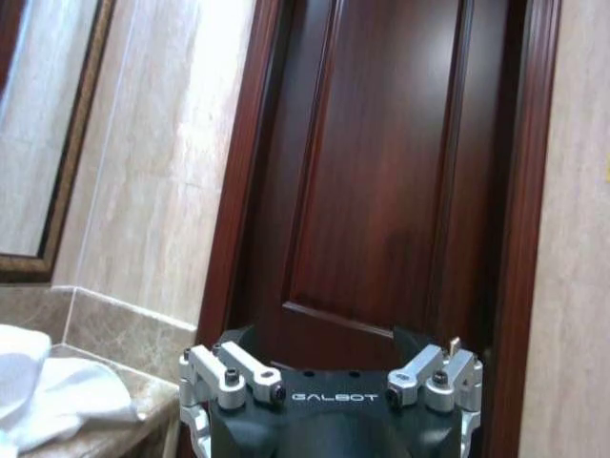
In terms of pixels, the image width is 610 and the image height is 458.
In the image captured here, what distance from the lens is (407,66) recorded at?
957 mm

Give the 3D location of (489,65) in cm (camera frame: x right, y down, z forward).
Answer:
(53.8, -38.5, 93.2)

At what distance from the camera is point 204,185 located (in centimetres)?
87.8

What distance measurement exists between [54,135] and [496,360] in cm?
131.3

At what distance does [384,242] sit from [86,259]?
858 millimetres

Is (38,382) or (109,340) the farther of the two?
(109,340)

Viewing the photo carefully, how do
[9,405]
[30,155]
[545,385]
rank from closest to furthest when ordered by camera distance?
[9,405] → [545,385] → [30,155]

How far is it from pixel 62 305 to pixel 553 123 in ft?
4.427

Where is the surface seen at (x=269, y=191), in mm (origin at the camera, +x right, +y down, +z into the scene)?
(-129, -101, 955)

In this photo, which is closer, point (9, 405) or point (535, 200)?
point (9, 405)

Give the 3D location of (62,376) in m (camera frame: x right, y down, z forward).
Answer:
(-0.425, 0.180, 0.525)

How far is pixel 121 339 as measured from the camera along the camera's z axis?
82.6 centimetres

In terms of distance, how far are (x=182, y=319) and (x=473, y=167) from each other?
34.90 inches

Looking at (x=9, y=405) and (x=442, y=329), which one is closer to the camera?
(x=9, y=405)

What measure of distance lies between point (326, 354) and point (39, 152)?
961 mm

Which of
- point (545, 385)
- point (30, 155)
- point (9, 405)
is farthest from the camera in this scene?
point (30, 155)

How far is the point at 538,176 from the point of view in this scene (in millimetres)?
779

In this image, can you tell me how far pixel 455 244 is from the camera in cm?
88.9

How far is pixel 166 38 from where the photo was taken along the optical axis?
93.6 centimetres

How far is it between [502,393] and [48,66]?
4.758 ft

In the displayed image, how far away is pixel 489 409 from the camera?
0.745 metres

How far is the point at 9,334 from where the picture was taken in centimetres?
46.9

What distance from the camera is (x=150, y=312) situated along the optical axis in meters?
0.846
